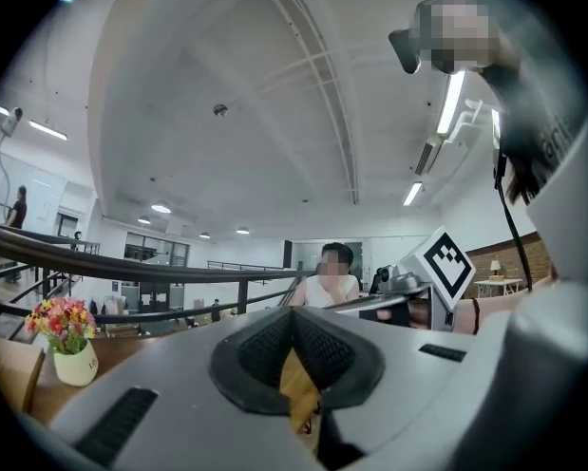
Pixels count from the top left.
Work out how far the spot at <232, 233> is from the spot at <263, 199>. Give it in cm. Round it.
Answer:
247 cm.
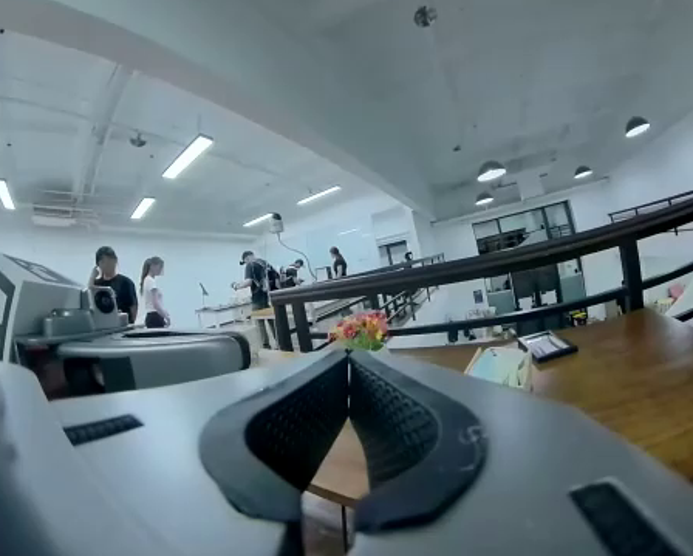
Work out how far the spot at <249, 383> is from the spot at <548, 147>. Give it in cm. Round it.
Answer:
727 cm.
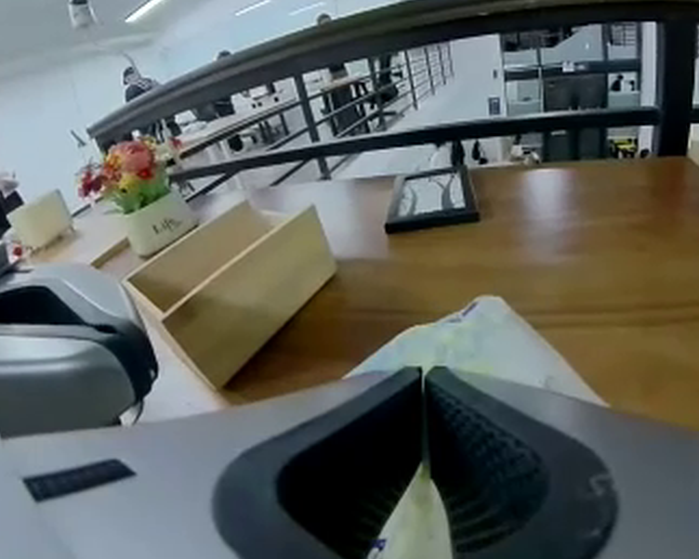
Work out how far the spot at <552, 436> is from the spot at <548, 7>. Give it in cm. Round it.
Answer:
54 cm.
